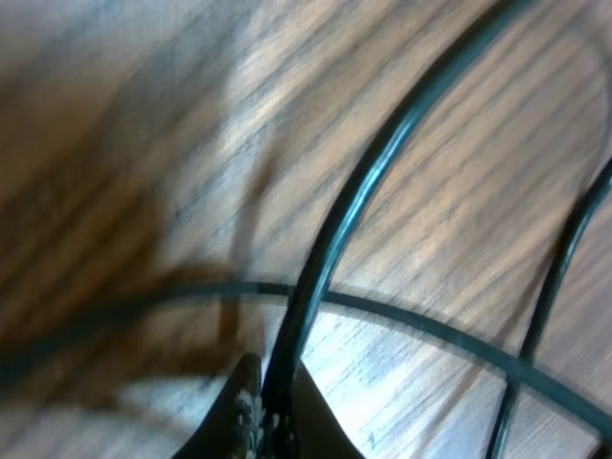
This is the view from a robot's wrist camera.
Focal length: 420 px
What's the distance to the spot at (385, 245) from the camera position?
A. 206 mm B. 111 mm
B. 111 mm
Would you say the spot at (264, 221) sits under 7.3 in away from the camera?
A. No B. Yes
B. Yes
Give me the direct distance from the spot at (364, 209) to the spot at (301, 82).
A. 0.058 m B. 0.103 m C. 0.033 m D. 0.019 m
C. 0.033 m
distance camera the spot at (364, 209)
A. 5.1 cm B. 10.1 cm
B. 10.1 cm
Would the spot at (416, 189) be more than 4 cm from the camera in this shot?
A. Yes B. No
A. Yes
